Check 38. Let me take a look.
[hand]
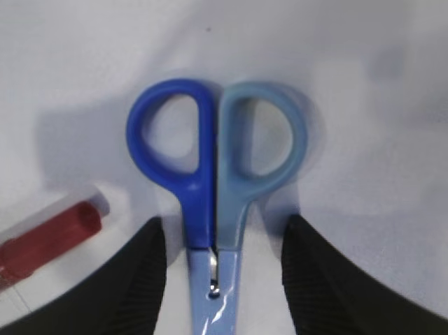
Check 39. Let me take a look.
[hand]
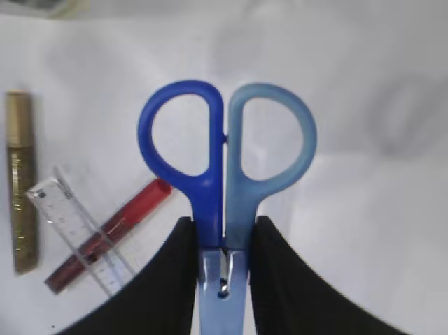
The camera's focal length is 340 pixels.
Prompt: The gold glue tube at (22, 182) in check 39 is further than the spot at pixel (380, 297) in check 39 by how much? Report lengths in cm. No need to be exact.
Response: About 5 cm

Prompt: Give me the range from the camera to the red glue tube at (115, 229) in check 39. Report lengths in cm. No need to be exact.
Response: About 21 cm

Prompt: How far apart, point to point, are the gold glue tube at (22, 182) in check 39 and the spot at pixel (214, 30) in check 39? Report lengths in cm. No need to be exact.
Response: About 16 cm

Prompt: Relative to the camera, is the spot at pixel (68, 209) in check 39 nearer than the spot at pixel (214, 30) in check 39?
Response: No

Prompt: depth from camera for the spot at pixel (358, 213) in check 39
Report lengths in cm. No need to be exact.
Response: About 17 cm

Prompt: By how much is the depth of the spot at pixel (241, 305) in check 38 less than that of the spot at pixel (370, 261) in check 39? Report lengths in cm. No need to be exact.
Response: 4 cm

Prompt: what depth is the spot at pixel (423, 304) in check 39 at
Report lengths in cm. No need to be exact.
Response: About 17 cm

